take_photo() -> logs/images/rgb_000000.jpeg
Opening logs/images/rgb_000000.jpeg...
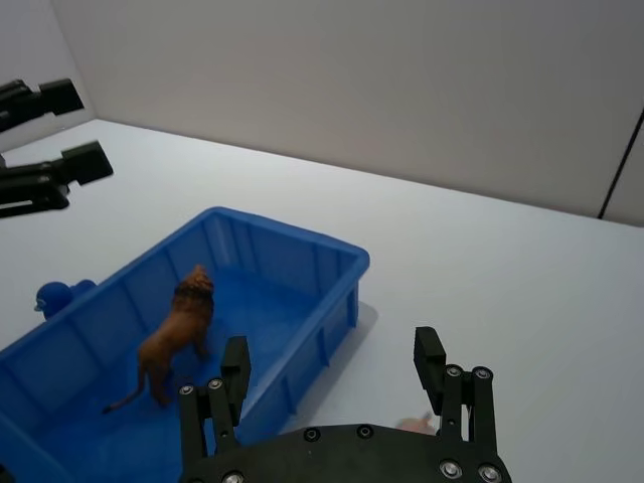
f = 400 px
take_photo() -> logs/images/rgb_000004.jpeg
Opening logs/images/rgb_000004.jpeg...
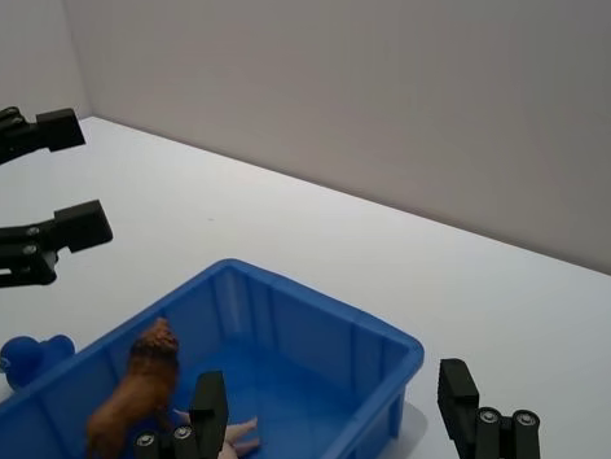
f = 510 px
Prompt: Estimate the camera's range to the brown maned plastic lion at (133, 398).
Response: 0.319m

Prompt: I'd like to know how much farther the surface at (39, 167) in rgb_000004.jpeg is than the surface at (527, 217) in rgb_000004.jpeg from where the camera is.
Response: 0.233m

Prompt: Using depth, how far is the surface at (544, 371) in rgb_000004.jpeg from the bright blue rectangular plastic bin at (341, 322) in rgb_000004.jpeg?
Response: 0.169m

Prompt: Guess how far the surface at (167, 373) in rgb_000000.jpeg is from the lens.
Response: 0.322m

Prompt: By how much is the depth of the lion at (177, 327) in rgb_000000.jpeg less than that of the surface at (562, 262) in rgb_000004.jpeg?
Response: 0.198m

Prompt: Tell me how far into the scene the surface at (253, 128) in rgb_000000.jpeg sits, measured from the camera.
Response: 0.659m

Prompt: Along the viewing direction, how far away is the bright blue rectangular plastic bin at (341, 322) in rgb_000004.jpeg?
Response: 0.343m

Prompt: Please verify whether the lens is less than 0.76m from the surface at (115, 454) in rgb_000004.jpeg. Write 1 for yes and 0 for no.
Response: 1

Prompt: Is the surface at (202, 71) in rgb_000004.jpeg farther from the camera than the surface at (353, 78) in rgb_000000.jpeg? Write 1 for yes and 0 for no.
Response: 1

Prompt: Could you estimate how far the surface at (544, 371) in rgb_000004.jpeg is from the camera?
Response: 0.380m

